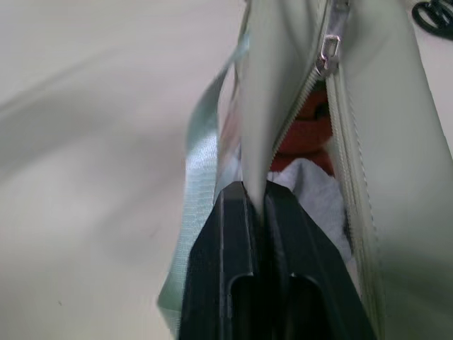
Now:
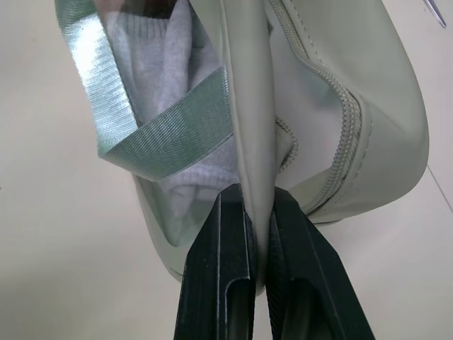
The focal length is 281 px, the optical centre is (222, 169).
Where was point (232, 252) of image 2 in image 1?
on the gripper
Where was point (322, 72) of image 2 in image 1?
moved
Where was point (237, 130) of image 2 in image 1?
moved
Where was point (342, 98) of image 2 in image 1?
moved
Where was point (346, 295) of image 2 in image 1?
on the gripper
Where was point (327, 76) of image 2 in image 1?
moved
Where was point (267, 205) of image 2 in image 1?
moved
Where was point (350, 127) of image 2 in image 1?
moved
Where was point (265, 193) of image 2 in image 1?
moved
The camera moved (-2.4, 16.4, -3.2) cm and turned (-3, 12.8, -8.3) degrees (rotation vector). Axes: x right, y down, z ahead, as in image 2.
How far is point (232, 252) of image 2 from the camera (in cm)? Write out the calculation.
In image 1: it moves with the camera, so can't triangulate
Estimated depth ≈ 6.1 cm
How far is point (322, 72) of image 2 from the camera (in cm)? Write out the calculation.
In image 1: it moved, so can't triangulate
Estimated depth ≈ 9.4 cm
